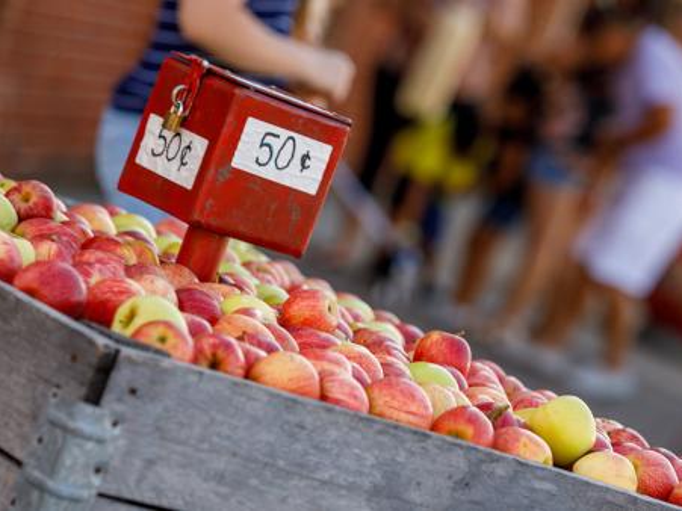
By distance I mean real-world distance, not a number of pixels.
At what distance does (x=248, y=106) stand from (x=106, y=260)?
0.34 m

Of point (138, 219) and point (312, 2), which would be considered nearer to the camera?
point (138, 219)

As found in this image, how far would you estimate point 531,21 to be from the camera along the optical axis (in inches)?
618

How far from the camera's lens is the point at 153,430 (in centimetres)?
261

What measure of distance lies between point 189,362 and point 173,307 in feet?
0.47

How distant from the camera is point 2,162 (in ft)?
31.3

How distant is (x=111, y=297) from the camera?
2893 millimetres

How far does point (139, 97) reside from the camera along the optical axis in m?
4.97

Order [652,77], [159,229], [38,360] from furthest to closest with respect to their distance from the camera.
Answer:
[652,77] > [159,229] > [38,360]

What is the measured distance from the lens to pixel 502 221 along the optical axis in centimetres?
1171

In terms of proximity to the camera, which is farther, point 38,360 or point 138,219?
point 138,219

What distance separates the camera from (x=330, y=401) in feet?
9.40

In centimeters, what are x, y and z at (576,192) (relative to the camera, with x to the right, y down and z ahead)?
(144, -38, 1158)

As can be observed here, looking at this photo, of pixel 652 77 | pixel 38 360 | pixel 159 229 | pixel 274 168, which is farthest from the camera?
pixel 652 77

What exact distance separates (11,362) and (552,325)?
914cm

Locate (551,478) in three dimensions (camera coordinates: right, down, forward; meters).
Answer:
(0.34, 0.36, 3.03)

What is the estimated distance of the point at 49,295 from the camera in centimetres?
284

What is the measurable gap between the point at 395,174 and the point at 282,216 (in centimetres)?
892

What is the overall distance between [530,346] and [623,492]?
8.48 m

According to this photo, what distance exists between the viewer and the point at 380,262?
37.4ft

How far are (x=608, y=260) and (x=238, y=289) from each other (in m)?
7.73

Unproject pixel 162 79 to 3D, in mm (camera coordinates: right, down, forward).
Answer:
(-311, -307, 3301)

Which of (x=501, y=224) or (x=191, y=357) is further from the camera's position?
(x=501, y=224)
